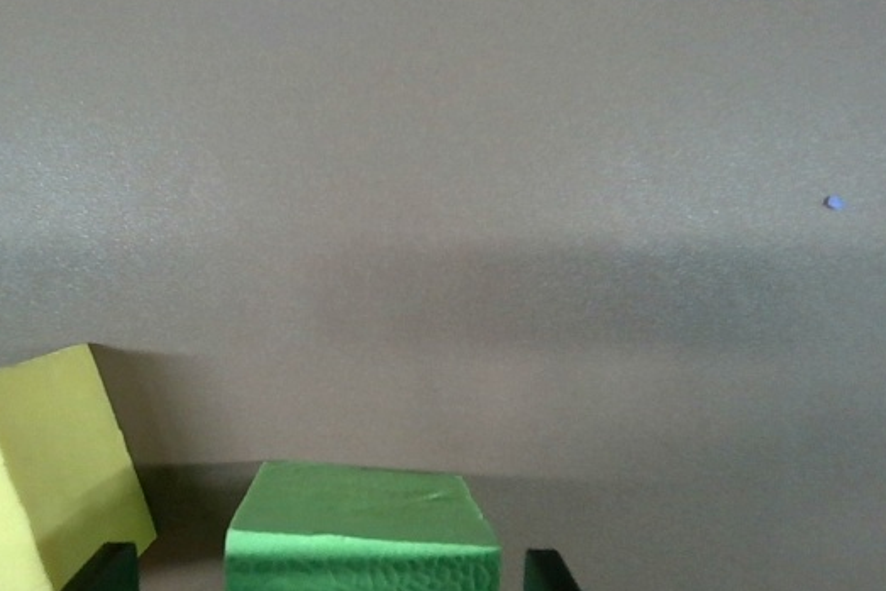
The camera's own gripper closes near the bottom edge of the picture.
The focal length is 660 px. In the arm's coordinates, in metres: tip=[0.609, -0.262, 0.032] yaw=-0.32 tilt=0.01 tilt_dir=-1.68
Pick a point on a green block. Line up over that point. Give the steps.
Green block: at (361, 571)
Going straight down, the gripper lands at: (331, 582)
Gap right in the picture ≈ 0.008 m
Gap up in the picture ≈ 0.013 m
Picture right, in the arm's axes = (cos(yaw), sin(yaw)) = (cos(-0.32), sin(-0.32)) = (0.949, -0.315)
Picture up, in the arm's axes = (-sin(yaw), cos(yaw)) = (0.315, 0.949)
Move = gap right * picture right + gap up * picture up = 0.008 * (0.949, -0.315) + 0.013 * (0.315, 0.949) = (0.012, 0.010) m
Goal = tip + move = (0.609, -0.262) + (0.012, 0.010) = (0.621, -0.252) m
Distance to move = sqrt(0.012^2 + 0.010^2) = 0.016 m
Lined up before moving (within 0.02 m)? 0.016 < 0.02, so yes
